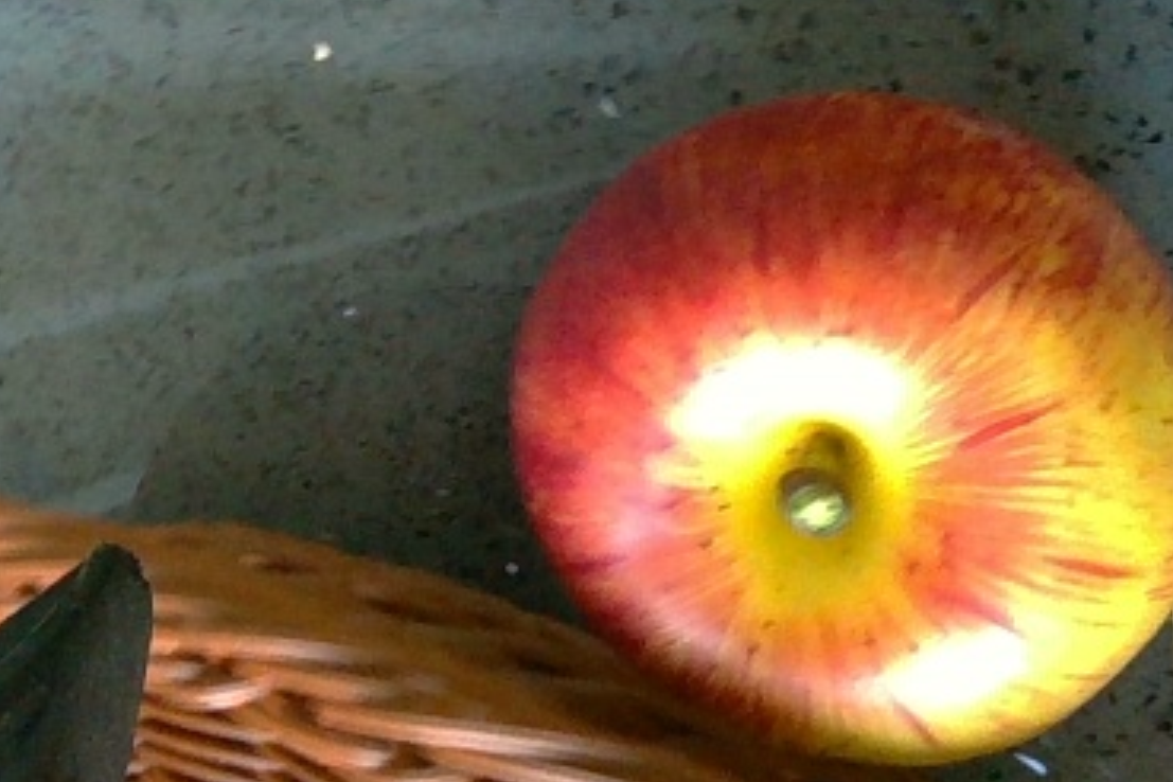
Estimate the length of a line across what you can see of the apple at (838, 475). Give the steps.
Real size ≈ 6.5 cm
Edge pixels: (713, 700), (1029, 138)
Apparent size = √((1029 − 713)² + (700 − 138)²) = 645 px
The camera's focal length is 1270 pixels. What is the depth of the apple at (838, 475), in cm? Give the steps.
Depth = focal length × real size / apparent size = 1270 × 6.5 / 645 = 12.8 cm
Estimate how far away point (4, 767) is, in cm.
7.7
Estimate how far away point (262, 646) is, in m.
0.140
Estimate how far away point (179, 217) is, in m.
0.230
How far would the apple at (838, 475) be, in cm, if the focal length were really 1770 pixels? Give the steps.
Depth = focal length × real size / apparent size = 1770 × 6.5 / 645 = 17.8 cm
